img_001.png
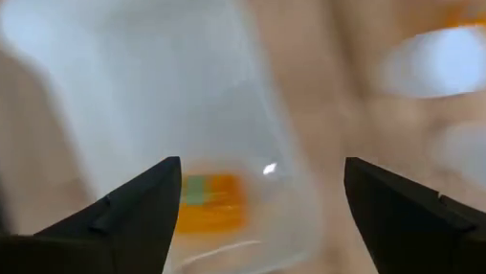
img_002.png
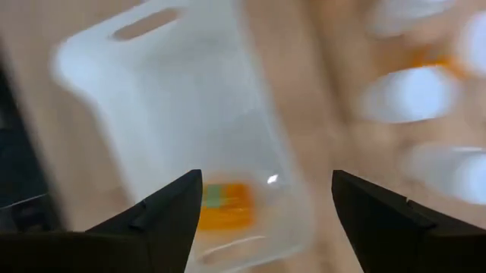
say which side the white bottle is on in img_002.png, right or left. Right.
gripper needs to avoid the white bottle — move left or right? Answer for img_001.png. Left.
